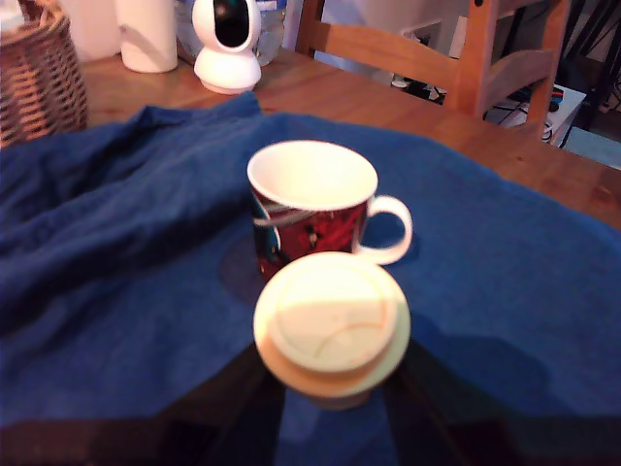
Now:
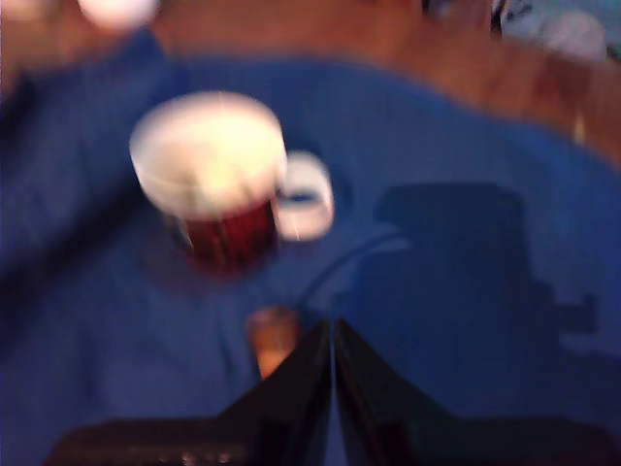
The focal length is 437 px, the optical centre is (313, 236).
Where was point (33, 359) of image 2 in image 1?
[113, 332]
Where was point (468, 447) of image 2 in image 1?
on the gripper
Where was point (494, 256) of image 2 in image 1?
[563, 321]
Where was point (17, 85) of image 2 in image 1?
[141, 115]
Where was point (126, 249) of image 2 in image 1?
[210, 257]
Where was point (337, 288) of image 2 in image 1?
hidden
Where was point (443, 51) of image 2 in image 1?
[507, 153]
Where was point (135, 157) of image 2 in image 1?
[250, 167]
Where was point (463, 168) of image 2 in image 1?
[531, 240]
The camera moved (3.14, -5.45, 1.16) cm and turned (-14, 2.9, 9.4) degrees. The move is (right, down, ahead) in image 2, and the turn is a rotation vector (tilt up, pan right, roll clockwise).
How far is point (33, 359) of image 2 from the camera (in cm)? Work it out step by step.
In image 1: (113, 332)
Lens distortion: small
Without the rotation = (113, 332) rotated by (14, -2.9, -9.4) degrees = (102, 258)
Disparity in y = 258 − 359 = -101 px
Pixels from centre = 258 − 236 = 22 px
Depth = (focal length × move down − pixels from centre × move ahead) ÷ disparity = (437 × (-5.45) − 22 × 1.16) ÷ (-101) = (-2381.65 − 25.52) ÷ (-101) = -2407.17 ÷ (-101) = 23.8 cm
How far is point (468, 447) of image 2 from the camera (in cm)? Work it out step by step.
In image 1: it moves with the camera, so can't triangulate
Depth ≈ 5.4 cm
